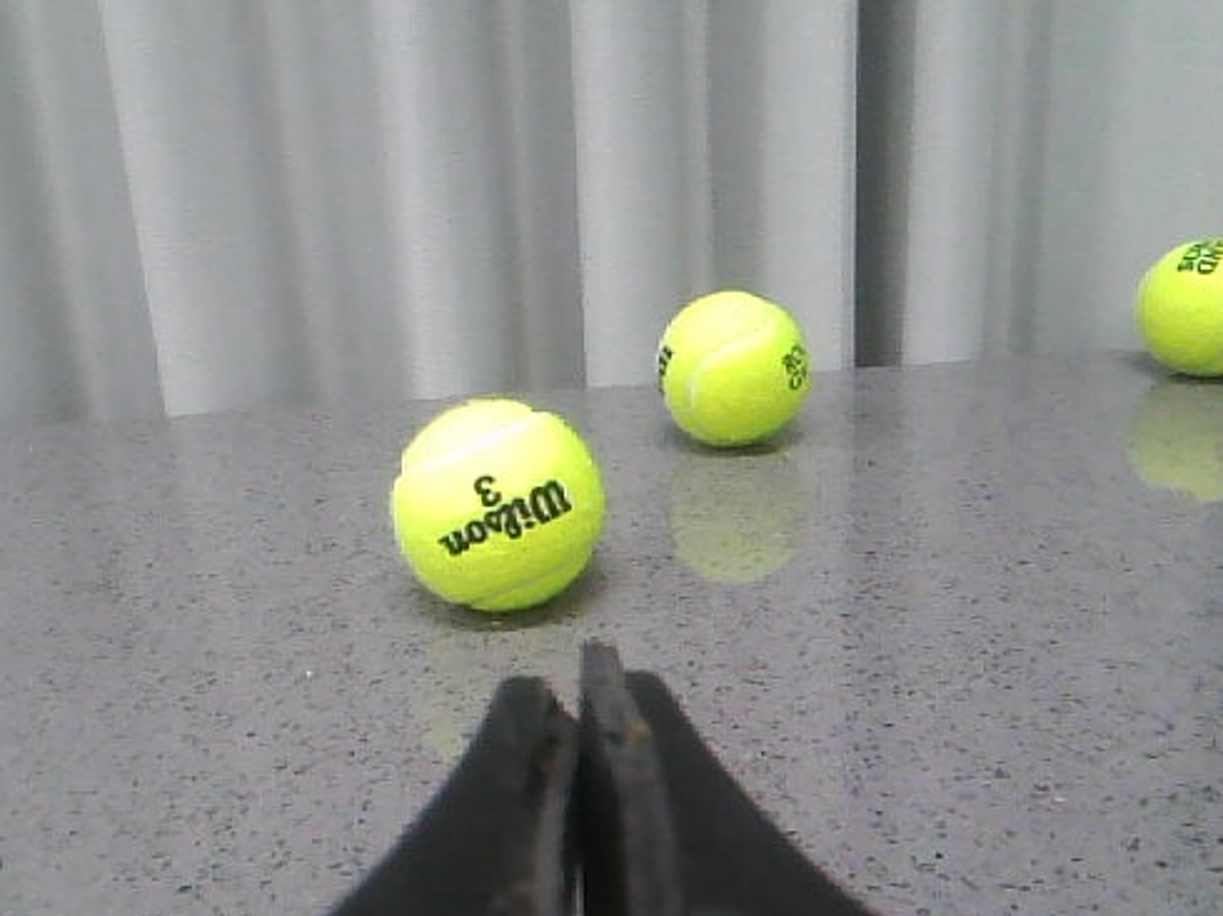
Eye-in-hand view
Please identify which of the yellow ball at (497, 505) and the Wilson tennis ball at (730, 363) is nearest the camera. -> The yellow ball
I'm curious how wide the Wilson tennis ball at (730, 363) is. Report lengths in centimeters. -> Around 6.5 centimeters
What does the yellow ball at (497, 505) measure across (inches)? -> Around 2.6 inches
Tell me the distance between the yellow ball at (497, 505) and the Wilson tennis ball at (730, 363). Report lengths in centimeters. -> Around 18.4 centimeters
